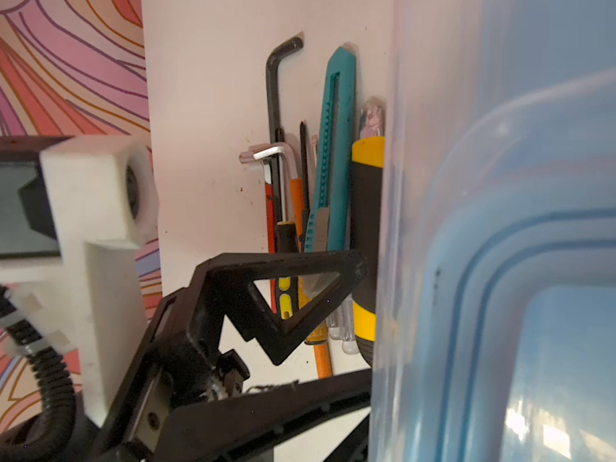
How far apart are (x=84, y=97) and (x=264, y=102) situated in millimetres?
379

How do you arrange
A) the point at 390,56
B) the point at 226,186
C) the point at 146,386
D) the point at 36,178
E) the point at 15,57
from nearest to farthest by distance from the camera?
1. the point at 36,178
2. the point at 146,386
3. the point at 390,56
4. the point at 226,186
5. the point at 15,57

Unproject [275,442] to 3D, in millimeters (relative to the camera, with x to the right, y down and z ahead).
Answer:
(-9, 60, 116)

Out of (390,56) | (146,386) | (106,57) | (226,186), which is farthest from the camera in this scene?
(106,57)

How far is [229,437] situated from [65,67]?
0.633 m

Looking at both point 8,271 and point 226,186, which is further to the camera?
point 226,186

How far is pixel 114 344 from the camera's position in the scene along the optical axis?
0.489ft

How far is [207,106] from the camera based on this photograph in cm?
45.9

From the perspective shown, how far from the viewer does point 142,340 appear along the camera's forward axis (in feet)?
0.566

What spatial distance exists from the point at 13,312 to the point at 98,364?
1.30 inches

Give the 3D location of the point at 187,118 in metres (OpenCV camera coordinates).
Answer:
(-0.139, -0.123, 0.502)

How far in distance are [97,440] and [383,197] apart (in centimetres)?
17.9

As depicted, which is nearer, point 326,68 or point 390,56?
point 390,56

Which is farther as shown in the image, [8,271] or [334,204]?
[334,204]

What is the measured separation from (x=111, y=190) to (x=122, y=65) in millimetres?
597

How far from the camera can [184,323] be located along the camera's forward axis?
0.167 metres

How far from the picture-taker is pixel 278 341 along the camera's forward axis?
22.1cm

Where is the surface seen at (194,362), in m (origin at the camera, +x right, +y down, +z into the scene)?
(-0.045, 0.051, 0.163)

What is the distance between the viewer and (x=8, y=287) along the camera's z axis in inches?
5.59

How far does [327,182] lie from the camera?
0.911 feet

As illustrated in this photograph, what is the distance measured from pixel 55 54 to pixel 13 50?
4.4 cm

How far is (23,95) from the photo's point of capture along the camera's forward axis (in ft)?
1.904

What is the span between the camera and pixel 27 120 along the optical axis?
1.918 ft
